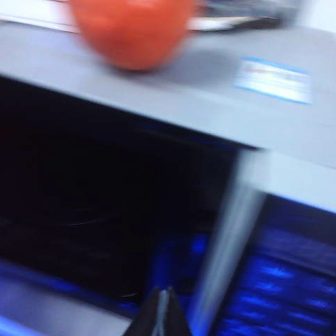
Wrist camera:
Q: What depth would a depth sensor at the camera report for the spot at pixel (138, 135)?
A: 17.4 centimeters
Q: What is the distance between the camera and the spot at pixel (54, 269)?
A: 32.1 centimeters
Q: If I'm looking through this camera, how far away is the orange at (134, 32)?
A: 15.3 centimeters
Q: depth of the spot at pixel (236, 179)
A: 17.2 centimeters
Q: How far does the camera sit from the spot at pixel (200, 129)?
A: 15.9 centimeters
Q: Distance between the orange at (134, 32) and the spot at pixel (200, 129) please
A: 5.6 centimeters
